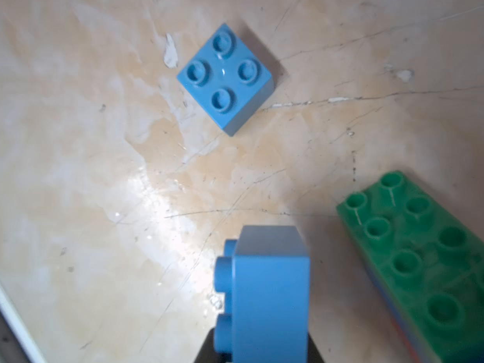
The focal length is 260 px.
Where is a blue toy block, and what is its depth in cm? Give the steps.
Location: (225, 78)
Edge pixels: (200, 105), (254, 55)
Size in the image = √((254 - 200)² + (105 - 55)²) = 74 px
True size ≈ 3.1 cm
Depth = focal length × true size / size in the image = 260 × 3.1 / 74 = 10.9 cm
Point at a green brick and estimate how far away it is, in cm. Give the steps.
Location: (464, 299)
Edge pixels: (390, 297), (478, 237)
Size in the image = √((478 - 390)² + (297 - 237)²) = 107 px
True size ≈ 3.3 cm
Depth = focal length × true size / size in the image = 260 × 3.3 / 107 = 8.0 cm
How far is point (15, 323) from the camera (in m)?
0.16
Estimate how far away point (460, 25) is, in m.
0.12
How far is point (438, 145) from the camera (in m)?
0.13
